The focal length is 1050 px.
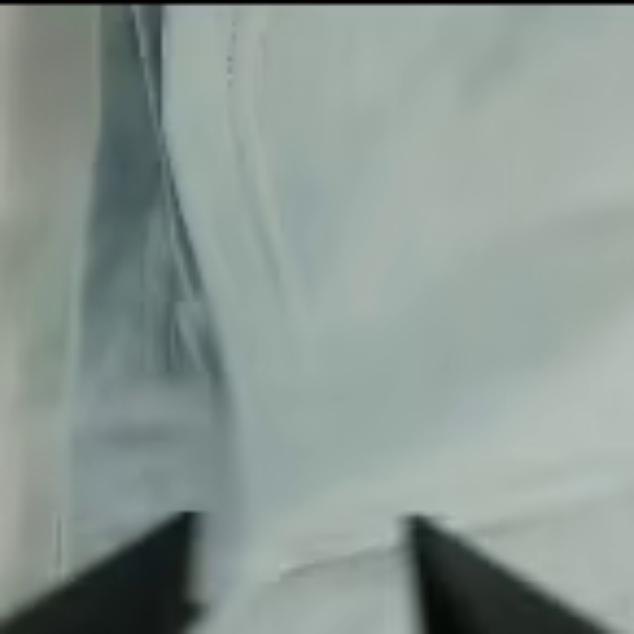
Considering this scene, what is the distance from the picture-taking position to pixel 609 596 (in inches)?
12.82

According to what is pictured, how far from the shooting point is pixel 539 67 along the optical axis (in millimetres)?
258

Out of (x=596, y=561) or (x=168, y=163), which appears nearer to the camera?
(x=168, y=163)

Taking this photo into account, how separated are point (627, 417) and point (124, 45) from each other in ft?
0.592

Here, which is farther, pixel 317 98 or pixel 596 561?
pixel 596 561

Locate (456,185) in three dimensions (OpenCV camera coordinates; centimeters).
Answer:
(3.4, -3.2, 25.6)

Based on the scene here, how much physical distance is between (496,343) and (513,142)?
0.169 ft

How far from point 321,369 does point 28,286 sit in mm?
73

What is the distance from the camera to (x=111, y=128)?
0.698ft

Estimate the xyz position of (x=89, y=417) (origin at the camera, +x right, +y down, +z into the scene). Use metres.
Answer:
(-0.049, 0.022, 0.227)

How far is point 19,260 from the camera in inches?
8.29

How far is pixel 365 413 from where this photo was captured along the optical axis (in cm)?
26.1

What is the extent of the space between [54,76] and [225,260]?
53 millimetres

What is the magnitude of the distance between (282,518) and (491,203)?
0.094 metres

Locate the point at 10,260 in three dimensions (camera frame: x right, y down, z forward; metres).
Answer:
(-0.061, -0.011, 0.210)

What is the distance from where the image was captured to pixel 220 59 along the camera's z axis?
0.220 m

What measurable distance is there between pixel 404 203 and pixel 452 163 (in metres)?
0.016

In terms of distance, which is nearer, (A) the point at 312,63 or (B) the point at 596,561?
(A) the point at 312,63

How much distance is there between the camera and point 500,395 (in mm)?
281

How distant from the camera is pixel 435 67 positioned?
0.244 m

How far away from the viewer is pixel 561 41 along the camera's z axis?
25.9cm
